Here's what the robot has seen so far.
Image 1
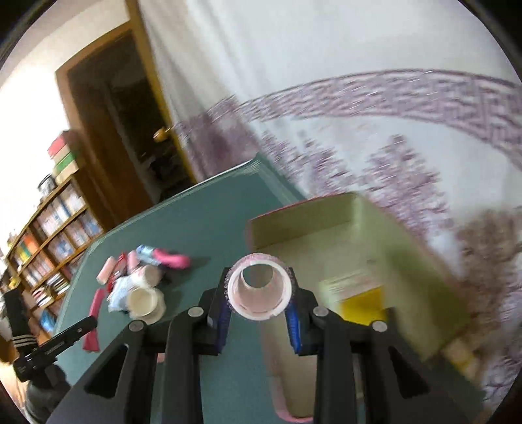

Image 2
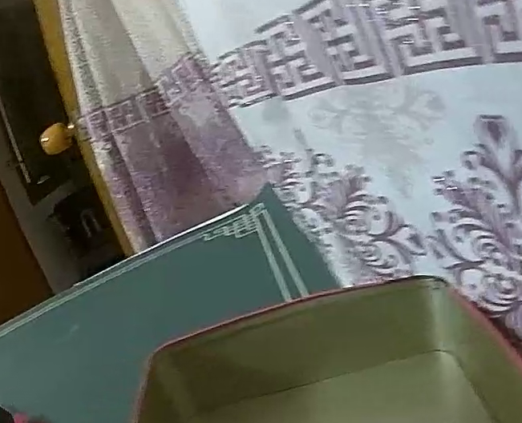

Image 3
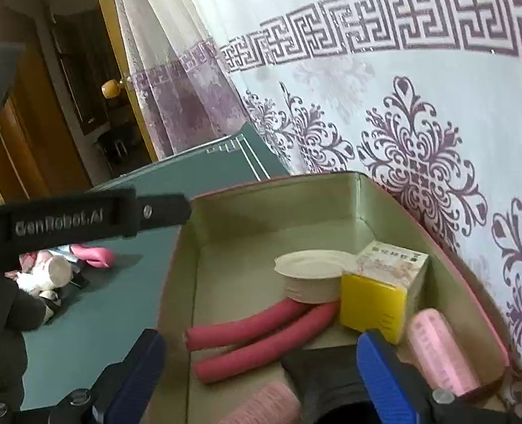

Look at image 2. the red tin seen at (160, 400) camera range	25.5 cm
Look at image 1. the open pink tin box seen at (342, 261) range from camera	24.7 cm
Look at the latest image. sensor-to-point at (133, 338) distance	24.6 cm
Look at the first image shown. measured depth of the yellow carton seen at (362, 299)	13.8 cm
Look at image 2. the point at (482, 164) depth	18.4 cm
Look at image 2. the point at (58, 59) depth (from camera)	75.9 cm
